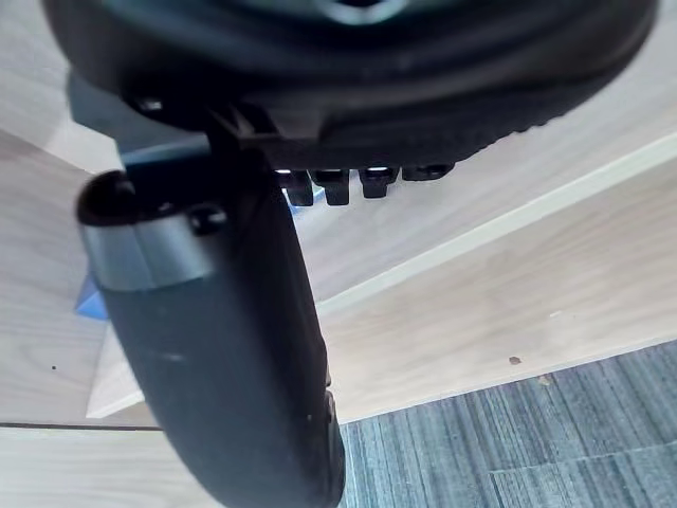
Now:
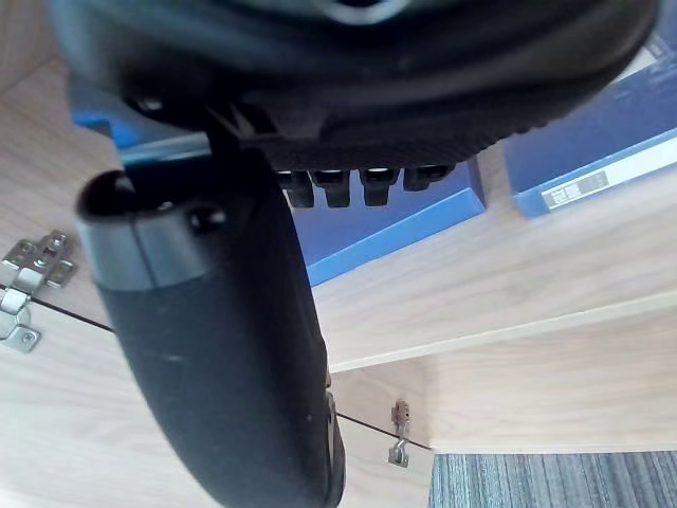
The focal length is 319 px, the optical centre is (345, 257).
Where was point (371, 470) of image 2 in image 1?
hidden
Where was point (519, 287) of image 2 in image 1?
hidden
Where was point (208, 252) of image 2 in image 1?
on the gripper
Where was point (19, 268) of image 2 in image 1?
out of view
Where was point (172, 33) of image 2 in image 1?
on the gripper
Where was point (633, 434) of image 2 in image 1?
[463, 378]
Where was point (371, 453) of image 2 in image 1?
hidden
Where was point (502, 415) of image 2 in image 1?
[368, 382]
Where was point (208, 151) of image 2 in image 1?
on the gripper
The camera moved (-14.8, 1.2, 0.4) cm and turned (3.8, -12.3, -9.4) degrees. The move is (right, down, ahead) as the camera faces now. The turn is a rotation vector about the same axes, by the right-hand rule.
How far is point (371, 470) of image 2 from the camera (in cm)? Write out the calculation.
In image 1: hidden, so can't triangulate
Estimated depth ≈ 50.2 cm
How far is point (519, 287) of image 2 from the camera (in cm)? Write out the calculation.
In image 1: hidden, so can't triangulate
Estimated depth ≈ 24.2 cm
